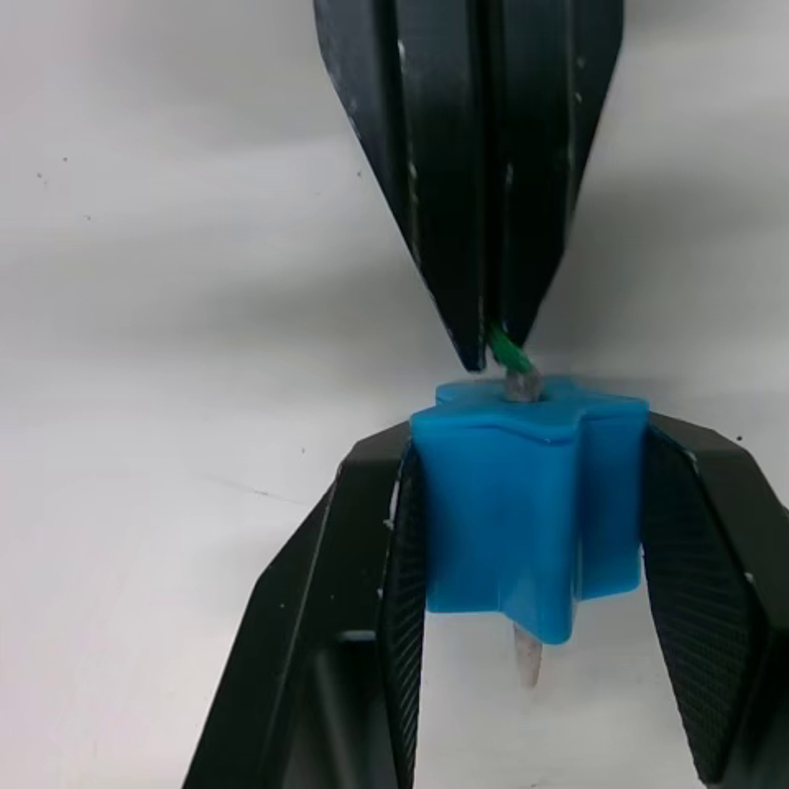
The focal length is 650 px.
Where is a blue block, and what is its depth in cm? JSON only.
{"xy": [526, 502], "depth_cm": 7.9}
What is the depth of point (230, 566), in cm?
10.6
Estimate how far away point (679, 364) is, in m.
0.107
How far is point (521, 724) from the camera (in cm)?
10.0
